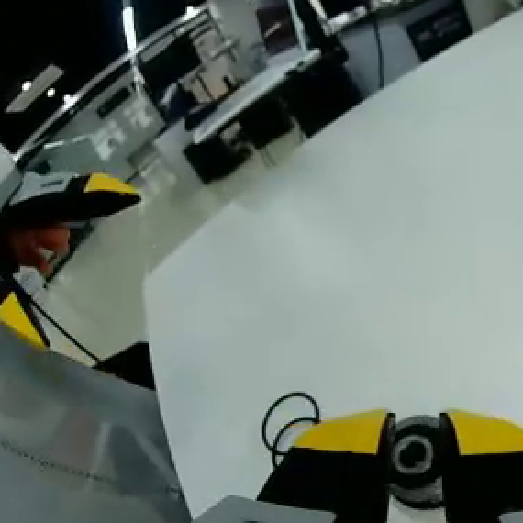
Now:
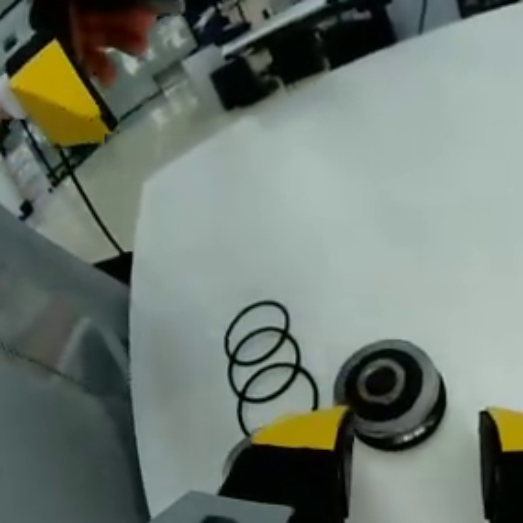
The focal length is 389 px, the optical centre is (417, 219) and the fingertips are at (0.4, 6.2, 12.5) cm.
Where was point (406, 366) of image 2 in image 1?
[432, 439]
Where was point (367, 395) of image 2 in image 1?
[402, 467]
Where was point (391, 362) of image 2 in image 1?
[420, 437]
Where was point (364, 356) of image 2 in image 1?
[396, 432]
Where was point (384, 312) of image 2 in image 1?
[401, 375]
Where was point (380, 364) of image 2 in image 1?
[411, 439]
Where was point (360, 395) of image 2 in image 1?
[396, 467]
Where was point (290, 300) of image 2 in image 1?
[314, 384]
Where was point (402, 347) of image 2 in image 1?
[429, 422]
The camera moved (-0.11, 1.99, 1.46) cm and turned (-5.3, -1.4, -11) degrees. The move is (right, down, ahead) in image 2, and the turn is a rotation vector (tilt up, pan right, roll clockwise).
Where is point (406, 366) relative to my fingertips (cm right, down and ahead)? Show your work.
Match in image 1: (432, 439)
Lens distortion: too large to triangulate
Depth ≈ 13.8 cm
Right of the camera ≈ -0.4 cm
Down from the camera ≈ 5.5 cm
Offset = (right, down, depth) - fingertips = (-0.4, 5.5, 13.8) - (0.4, 6.2, 12.5) = (-0.8, -0.7, 1.3) cm
If I closed now, would that point be between the fingertips? maybe
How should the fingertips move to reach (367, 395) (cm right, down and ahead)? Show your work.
Match in image 1: (402, 467)
Lens distortion: too large to triangulate
Depth ≈ 13.2 cm
Right of the camera ≈ -1.8 cm
Down from the camera ≈ 6.5 cm
Offset = (right, down, depth) - fingertips = (-1.8, 6.5, 13.2) - (0.4, 6.2, 12.5) = (-2.2, 0.3, 0.7) cm
If I closed now, would that point be between the fingertips? maybe
